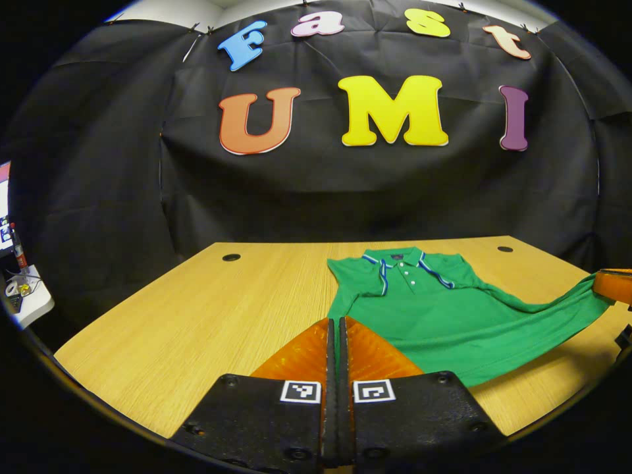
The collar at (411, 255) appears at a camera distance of 47.5 centimeters.
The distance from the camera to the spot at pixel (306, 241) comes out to 74.1 centimeters.
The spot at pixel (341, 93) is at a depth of 56.4 centimeters.
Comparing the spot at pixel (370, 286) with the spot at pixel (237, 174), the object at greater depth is the spot at pixel (237, 174).
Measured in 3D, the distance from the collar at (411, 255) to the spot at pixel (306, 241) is 37.9 centimeters.
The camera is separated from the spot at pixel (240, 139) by 64.9 centimeters.
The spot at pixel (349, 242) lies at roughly 65.4 centimeters from the camera.
